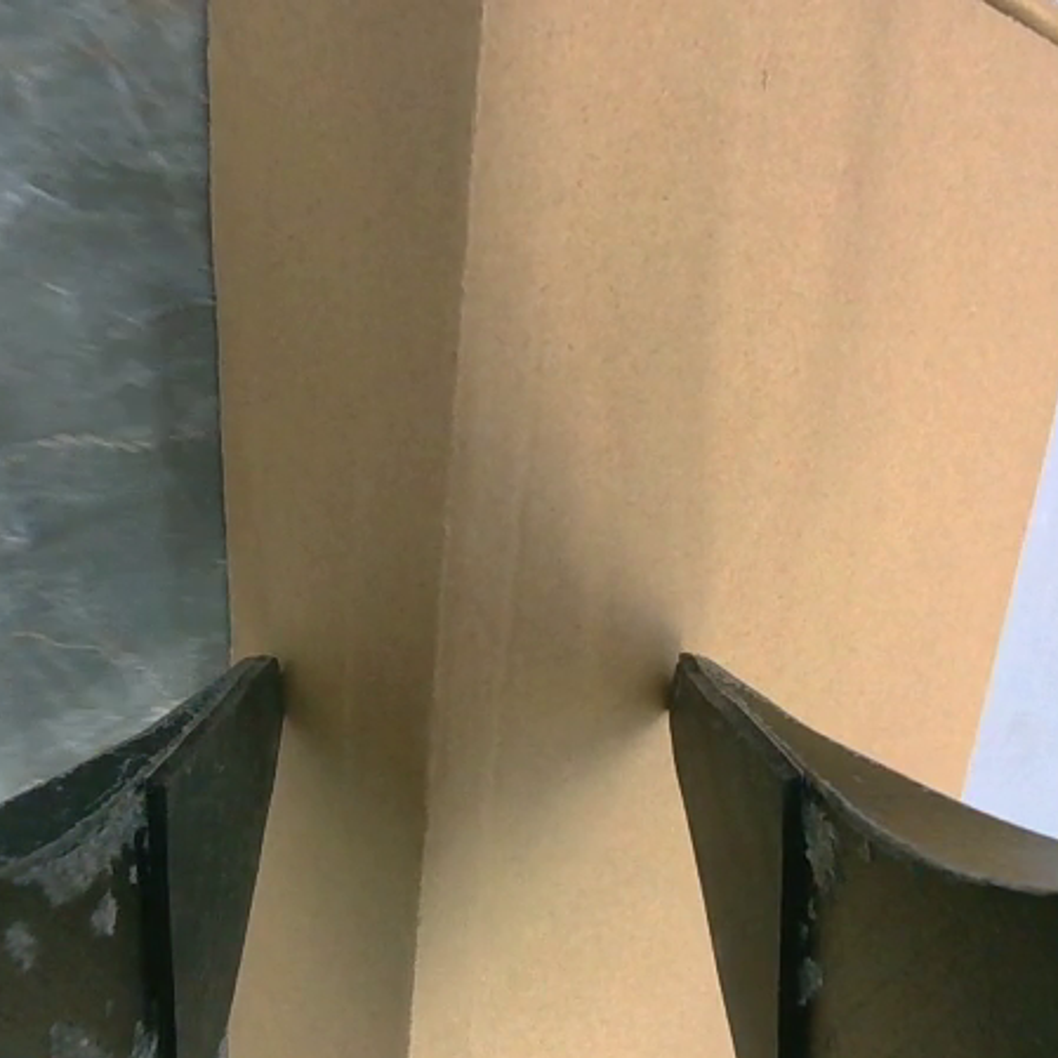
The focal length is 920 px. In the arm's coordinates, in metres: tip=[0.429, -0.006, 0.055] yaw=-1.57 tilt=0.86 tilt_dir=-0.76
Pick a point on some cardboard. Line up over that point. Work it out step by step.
Cardboard: at (644, 323)
Going straight down, the gripper lands at: (472, 679)
Gap right in the image ≈ 0.007 m
Gap up in the image ≈ 0.056 m
Image right, in the arm's axes = (cos(yaw), sin(yaw)) = (cos(-1.57), sin(-1.57)) = (0.001, -1.000)
Image up, in the arm's axes = (-sin(yaw), cos(yaw)) = (1.000, 0.001)
Move = gap right × image right + gap up × image up = 0.007 × (0.001, -1.000) + 0.056 × (1.000, 0.001) = (0.056, -0.007) m
Target = tip + move = (0.429, -0.006) + (0.056, -0.007) = (0.485, -0.013) m
Length of the move = √(0.056² + (-0.007)²) = 0.056 m
Lined up to begin with (within 0.02 m)? 0.056 ≥ 0.02, so no
